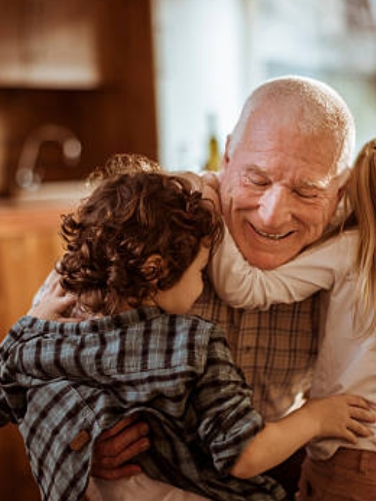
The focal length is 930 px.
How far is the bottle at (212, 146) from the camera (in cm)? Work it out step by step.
Endpoints: (214, 113), (211, 171)
Physical size ~ 18.1 cm
Size in pixels = sqrt((214 - 211)**2 + (171 - 113)**2) = 58 px
Depth = focal length * physical size / size in pixels = 930 * 18.1 / 58 = 290.2 cm
